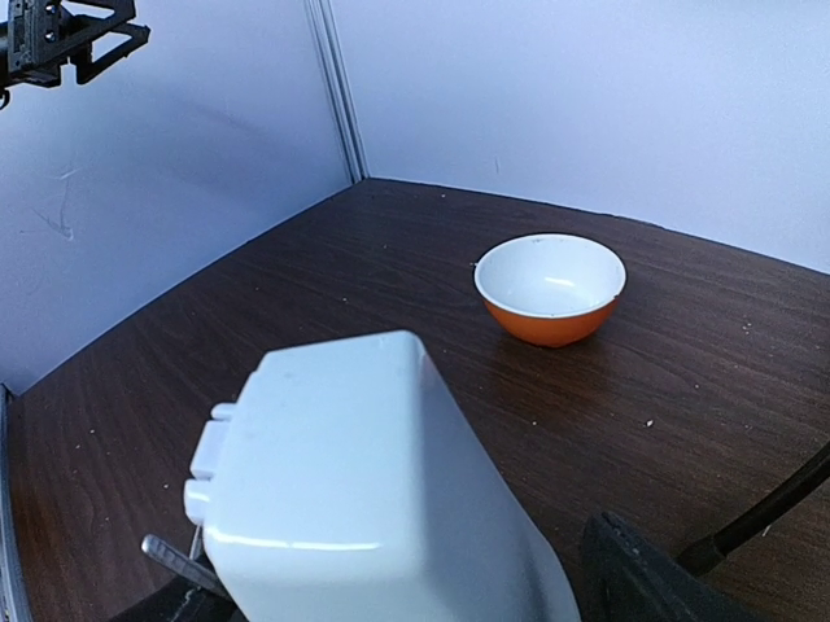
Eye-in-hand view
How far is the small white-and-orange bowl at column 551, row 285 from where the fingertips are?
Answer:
306 millimeters
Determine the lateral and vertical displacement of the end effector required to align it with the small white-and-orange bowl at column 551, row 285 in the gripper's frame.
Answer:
right by 111 millimeters, then down by 40 millimeters
